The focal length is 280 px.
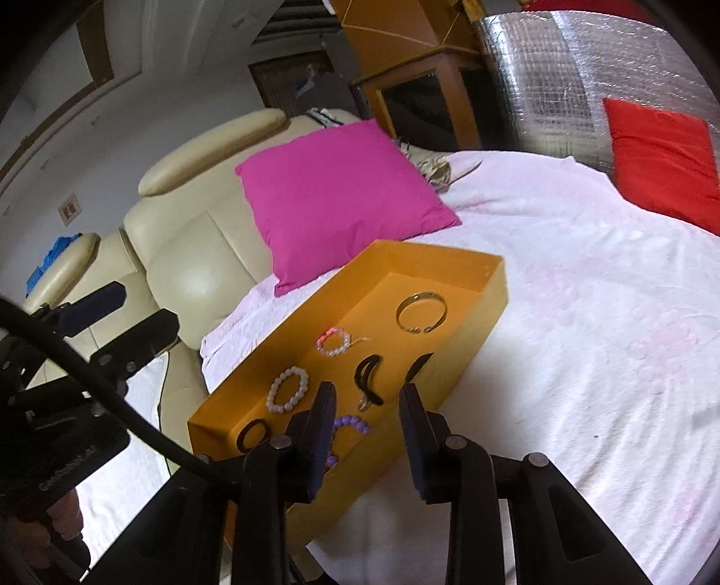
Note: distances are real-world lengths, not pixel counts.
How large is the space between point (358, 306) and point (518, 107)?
95.8cm

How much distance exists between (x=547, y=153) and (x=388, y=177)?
71.7 cm

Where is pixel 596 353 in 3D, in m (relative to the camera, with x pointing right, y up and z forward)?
(0.227, -0.036, 0.199)

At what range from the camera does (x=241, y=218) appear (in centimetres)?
57.1

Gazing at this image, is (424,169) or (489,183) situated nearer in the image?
(489,183)

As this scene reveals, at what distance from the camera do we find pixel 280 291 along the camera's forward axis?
53.1cm

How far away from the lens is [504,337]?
262 mm

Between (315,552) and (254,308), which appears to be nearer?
(315,552)

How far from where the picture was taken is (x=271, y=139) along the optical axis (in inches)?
27.63

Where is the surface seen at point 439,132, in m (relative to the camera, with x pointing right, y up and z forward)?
(0.264, 0.654, 0.792)

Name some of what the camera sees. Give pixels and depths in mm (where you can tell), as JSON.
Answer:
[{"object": "cream leather seat", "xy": [189, 252], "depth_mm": 542}, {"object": "magenta cushion", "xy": [342, 194], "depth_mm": 489}, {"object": "orange box", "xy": [477, 315], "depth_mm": 233}, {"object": "red cushion", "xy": [666, 158]}, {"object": "purple bead bracelet", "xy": [353, 422]}, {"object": "clear bead bracelet", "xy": [334, 343]}]

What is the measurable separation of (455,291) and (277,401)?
0.26 m

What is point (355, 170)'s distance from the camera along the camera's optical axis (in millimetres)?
501

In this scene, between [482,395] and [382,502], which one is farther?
[482,395]

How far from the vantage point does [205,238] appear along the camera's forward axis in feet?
1.81

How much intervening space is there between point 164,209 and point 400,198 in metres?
0.63

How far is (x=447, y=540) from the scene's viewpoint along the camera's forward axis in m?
0.15

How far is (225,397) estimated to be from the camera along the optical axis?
302 millimetres
